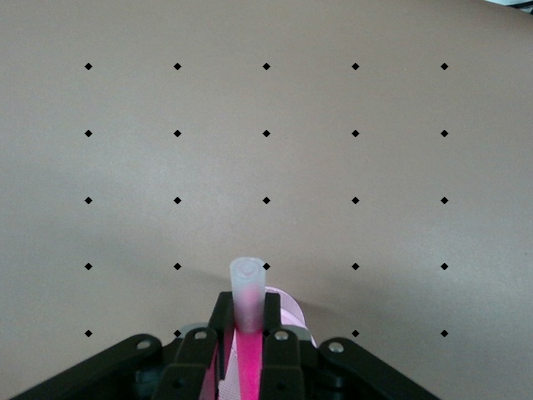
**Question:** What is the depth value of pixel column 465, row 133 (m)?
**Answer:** ~0.333 m.

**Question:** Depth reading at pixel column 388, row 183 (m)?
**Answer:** ~0.333 m.

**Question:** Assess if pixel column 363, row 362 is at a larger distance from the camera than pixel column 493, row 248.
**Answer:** No.

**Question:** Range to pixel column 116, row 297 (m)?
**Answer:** ~0.338 m.

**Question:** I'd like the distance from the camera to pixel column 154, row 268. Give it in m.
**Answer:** ~0.338 m.

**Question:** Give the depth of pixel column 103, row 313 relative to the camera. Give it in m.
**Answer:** ~0.337 m.

